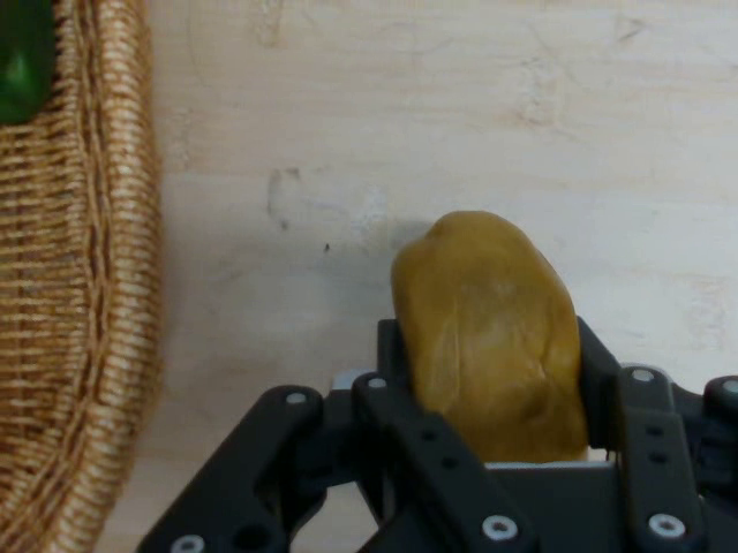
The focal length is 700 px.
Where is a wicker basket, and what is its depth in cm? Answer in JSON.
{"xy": [77, 167], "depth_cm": 23.6}
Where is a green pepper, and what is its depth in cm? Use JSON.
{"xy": [27, 20], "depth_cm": 22.0}
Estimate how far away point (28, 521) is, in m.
0.216
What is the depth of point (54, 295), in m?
0.230
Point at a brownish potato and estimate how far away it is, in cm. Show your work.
Position in the image: (486, 310)
Endpoints: (407, 348), (577, 328)
Apparent size = sqrt((577 - 407)^2 + (348 - 328)^2) = 171 px
True size ≈ 4.0 cm
Distance = focal length * true size / apparent size = 700 * 4.0 / 171 = 16.4 cm
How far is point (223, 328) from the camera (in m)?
0.236
